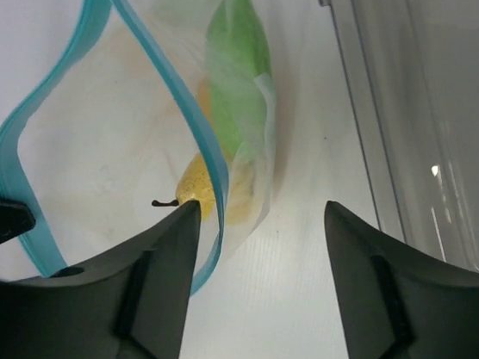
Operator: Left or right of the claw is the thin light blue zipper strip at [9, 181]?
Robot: left
